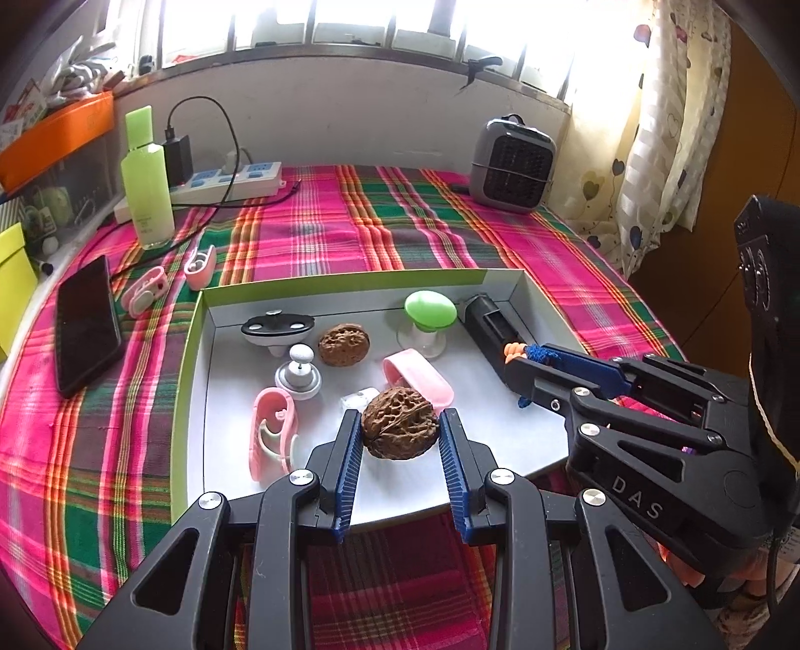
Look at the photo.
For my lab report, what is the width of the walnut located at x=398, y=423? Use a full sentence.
The physical width of the walnut located at x=398, y=423 comes out to 2.8 cm.
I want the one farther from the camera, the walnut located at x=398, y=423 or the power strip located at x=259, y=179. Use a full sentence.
As for the walnut located at x=398, y=423 and the power strip located at x=259, y=179, the farther away is the power strip.
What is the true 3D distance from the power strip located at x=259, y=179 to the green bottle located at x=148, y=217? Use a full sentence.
The 3D distance between the power strip located at x=259, y=179 and the green bottle located at x=148, y=217 comes to 14.8 cm.
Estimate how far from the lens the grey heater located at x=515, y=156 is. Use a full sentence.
From where the picture was taken, the grey heater located at x=515, y=156 is about 33.9 cm away.
